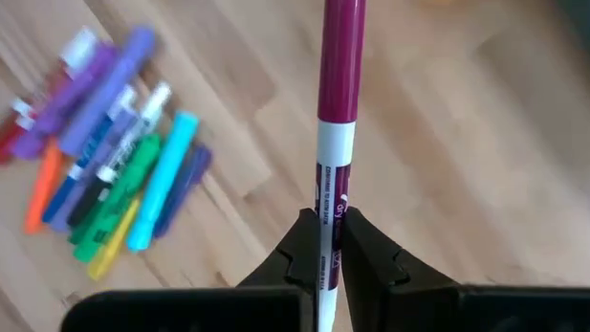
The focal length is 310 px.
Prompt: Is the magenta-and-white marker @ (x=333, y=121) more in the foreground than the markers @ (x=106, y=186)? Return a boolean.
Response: true

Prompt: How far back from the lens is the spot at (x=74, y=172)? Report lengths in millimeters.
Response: The spot at (x=74, y=172) appears at a camera distance of 256 millimetres.

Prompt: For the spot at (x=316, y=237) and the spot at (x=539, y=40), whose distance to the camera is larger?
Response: In terms of distance to the camera, between the spot at (x=316, y=237) and the spot at (x=539, y=40) the larger belongs to the spot at (x=539, y=40).

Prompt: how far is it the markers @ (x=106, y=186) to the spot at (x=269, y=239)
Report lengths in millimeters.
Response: The actual distance between the markers @ (x=106, y=186) and the spot at (x=269, y=239) is close to 135 millimetres.

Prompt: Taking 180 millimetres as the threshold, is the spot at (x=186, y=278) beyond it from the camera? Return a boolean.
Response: true

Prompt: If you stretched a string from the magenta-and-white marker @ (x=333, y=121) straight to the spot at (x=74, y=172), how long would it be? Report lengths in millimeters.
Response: Measured in 3D, the distance from the magenta-and-white marker @ (x=333, y=121) to the spot at (x=74, y=172) is 256 millimetres.

